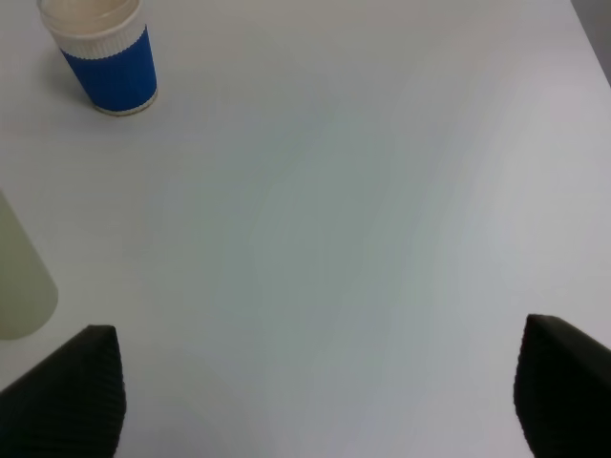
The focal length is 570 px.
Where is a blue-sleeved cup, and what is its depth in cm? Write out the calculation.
Position in the image: (100, 35)
Edges: (67, 60), (149, 45)
Span in pixels = √((149 − 67)² + (60 − 45)²) = 83 px
True span ≈ 6.2 cm
Depth = focal length × true span / span in pixels = 570 × 6.2 / 83 = 42.6 cm
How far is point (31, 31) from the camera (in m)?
0.564
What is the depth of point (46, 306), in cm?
37.8
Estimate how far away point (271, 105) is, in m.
0.494
